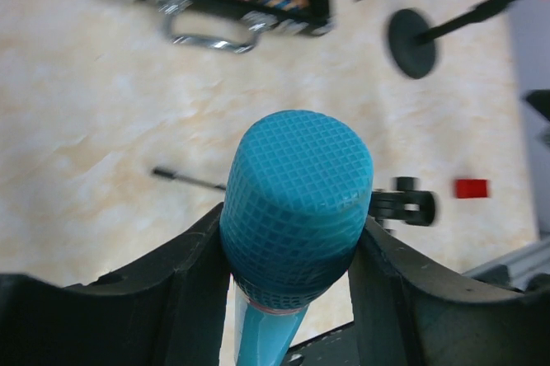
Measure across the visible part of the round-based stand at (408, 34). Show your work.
Physical size ≈ 10.8 cm
Edges: (400, 10), (423, 77)
Size in pixels = sqrt((423 - 400)^2 + (77 - 10)^2) = 71 px
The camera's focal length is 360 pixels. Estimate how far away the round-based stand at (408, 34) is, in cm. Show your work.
Depth = focal length * physical size / size in pixels = 360 * 10.8 / 71 = 54.8 cm
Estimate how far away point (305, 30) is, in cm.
42.7
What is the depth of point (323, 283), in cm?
11.2
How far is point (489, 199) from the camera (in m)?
0.64
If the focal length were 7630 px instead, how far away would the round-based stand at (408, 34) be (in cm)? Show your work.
Depth = focal length * physical size / size in pixels = 7630 * 10.8 / 71 = 1160.6 cm
